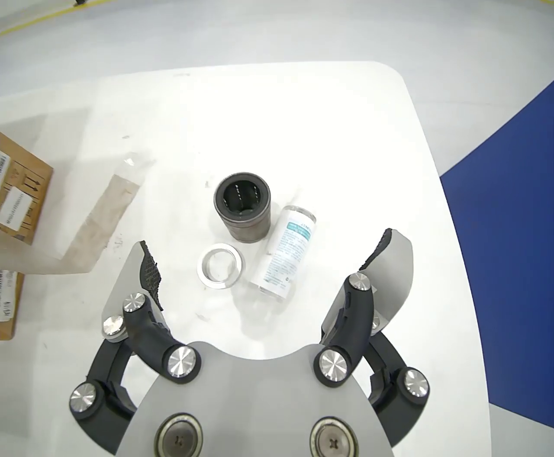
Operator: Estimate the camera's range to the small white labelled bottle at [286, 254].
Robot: The small white labelled bottle at [286, 254] sits about 0.197 metres away.
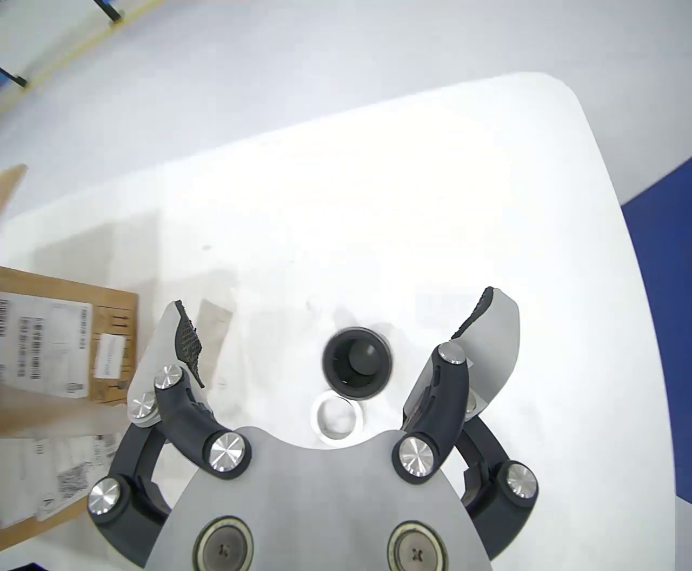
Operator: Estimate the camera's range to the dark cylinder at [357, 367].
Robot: The dark cylinder at [357, 367] sits about 0.197 metres away.
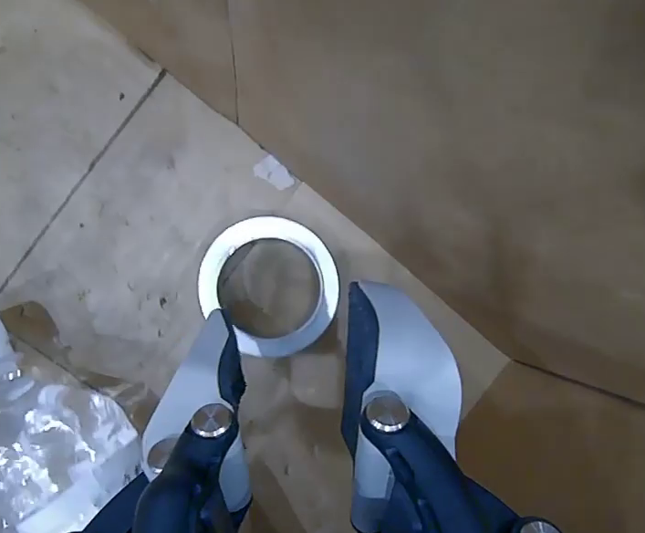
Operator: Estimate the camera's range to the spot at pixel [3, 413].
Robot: The spot at pixel [3, 413] sits about 0.131 metres away.
